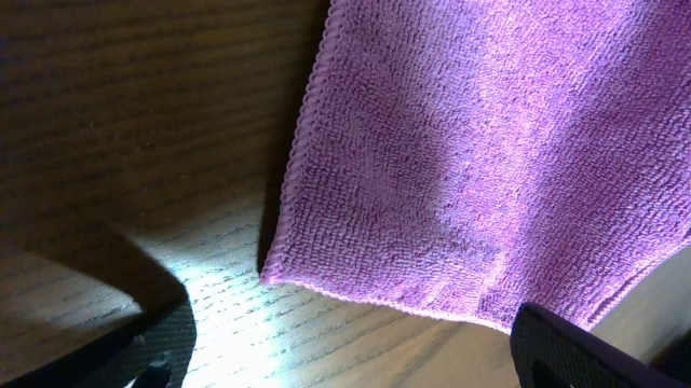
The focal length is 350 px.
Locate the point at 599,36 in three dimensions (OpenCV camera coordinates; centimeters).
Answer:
(9.2, -5.8, 12.7)

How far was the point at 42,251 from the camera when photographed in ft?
0.251

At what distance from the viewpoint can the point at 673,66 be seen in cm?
12.2

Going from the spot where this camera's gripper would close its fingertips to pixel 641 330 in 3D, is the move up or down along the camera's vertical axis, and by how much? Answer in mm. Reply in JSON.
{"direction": "down", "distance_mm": 75}

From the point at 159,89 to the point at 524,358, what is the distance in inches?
4.33

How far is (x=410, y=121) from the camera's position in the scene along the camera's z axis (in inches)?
4.36

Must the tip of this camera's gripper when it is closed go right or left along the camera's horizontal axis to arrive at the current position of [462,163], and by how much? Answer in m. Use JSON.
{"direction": "right", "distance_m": 0.042}

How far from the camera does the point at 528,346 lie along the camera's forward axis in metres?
0.087

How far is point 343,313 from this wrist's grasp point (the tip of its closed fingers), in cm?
2.9

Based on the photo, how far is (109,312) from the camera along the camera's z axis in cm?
8.7

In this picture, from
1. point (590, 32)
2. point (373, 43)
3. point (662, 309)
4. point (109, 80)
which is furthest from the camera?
point (662, 309)

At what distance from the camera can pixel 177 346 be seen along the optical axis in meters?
0.091

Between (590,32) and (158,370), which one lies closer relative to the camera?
(158,370)

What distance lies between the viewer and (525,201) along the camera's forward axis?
14.3cm

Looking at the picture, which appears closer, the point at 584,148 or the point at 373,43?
the point at 373,43

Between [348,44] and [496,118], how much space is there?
6.5 centimetres

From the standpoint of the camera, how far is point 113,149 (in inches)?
3.06

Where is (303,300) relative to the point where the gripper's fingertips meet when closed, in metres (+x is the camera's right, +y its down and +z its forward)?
(-0.013, 0.001, 0.018)

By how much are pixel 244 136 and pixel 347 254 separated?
0.150 feet

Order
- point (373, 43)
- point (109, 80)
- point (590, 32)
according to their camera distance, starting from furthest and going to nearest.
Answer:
point (590, 32)
point (373, 43)
point (109, 80)

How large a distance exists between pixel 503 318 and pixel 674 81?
109 millimetres

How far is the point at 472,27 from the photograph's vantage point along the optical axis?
0.364 feet

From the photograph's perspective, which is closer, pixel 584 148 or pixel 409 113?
pixel 409 113

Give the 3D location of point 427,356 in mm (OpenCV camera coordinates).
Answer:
(35, 71, 153)

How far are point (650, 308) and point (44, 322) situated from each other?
1.209 feet

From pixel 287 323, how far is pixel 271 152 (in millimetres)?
56

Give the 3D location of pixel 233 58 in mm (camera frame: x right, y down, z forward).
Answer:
(-28, -33, 84)
